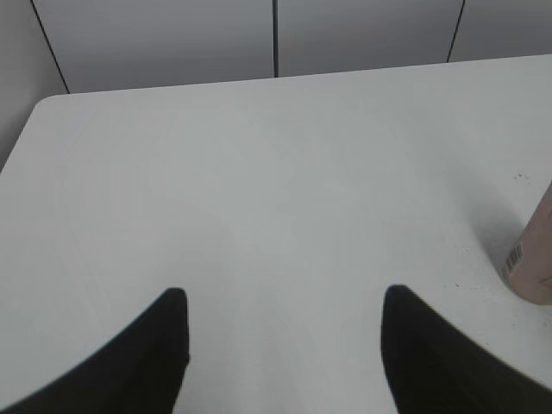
1. L/R offset to the bottle from the tips?
[A] left by 8 inches
[B] right by 8 inches
B
